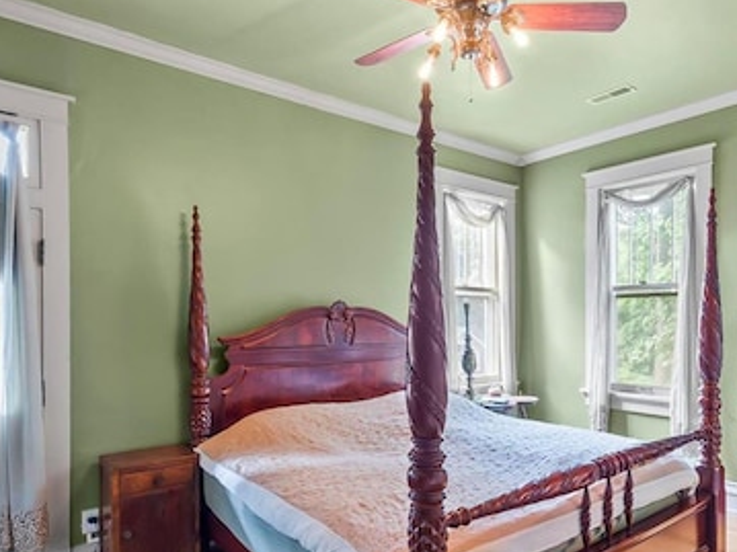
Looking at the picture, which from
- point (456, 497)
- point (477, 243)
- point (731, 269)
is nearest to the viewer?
point (456, 497)

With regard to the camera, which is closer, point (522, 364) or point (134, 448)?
point (134, 448)

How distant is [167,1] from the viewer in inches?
115

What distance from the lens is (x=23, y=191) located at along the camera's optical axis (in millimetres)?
2900

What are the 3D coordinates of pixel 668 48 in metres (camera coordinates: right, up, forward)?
(1.70, 1.27, 3.01)

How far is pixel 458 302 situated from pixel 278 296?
1678 mm

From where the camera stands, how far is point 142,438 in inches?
124

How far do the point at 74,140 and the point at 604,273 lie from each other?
3.66 meters

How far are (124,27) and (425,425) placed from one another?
9.20 ft

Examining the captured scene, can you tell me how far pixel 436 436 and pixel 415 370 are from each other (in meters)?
0.19

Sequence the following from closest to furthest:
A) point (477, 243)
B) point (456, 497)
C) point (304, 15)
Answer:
point (456, 497) < point (304, 15) < point (477, 243)

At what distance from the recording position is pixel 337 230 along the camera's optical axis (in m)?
3.96

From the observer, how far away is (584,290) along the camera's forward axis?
4443 mm

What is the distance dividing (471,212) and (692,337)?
6.74ft

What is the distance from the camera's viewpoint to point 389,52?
2.43 meters

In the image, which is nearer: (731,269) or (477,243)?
(731,269)

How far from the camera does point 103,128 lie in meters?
3.22

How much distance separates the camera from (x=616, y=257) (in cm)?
427

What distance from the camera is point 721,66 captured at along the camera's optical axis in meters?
3.18

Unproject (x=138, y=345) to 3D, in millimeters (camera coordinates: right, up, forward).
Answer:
(-1239, -406, 3195)

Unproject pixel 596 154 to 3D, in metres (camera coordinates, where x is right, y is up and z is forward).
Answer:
(1.92, 0.99, 4.45)

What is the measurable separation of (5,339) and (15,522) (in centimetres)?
85

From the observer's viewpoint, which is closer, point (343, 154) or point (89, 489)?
point (89, 489)
